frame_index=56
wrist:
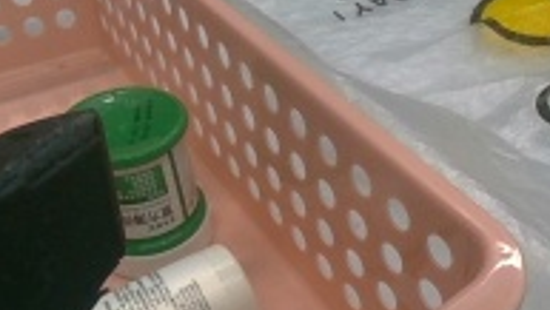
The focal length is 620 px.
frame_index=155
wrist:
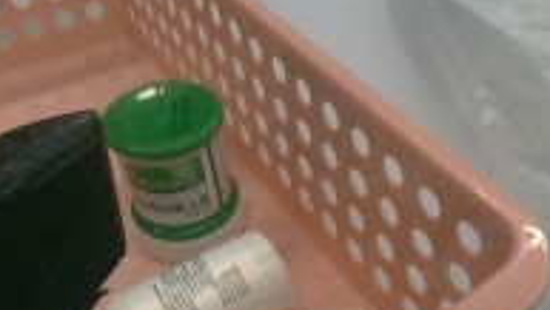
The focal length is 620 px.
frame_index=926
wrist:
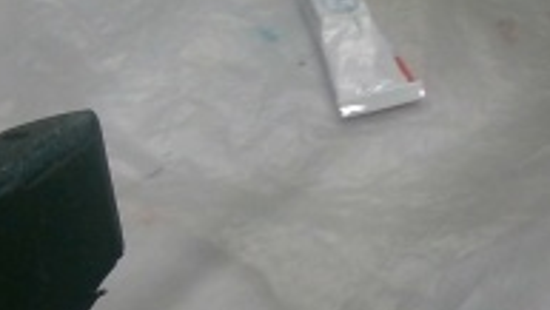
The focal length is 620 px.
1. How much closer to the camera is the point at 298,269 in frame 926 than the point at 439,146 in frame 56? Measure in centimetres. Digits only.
7.4
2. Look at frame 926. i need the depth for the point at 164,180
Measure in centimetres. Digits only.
21.7
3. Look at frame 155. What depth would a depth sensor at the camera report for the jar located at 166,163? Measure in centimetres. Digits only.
20.8
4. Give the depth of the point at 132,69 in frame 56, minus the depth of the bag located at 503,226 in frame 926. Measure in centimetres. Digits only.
11.0
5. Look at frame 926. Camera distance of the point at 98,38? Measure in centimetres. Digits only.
25.9
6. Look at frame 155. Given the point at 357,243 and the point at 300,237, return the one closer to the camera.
point at 357,243
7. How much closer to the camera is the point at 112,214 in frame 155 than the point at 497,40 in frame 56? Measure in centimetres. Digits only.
24.6
